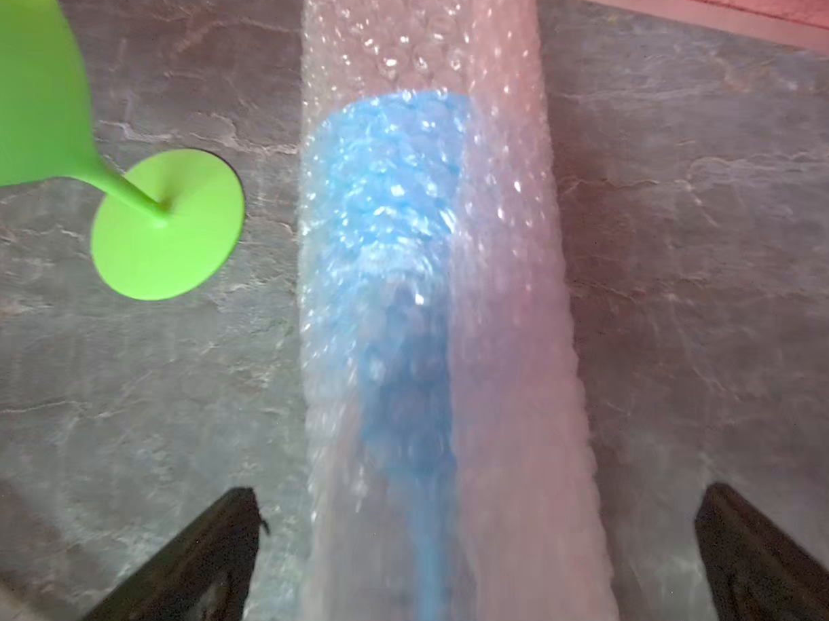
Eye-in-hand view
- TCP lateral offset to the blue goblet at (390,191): 23 mm to the left
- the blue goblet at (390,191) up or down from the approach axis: up
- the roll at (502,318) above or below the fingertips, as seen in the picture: above
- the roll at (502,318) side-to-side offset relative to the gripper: 8 mm to the right
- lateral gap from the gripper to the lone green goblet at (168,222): 149 mm to the left
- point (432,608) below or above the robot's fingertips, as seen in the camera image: below
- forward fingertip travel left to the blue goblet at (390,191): 59 mm
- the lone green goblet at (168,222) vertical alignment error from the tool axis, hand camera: 3 mm up
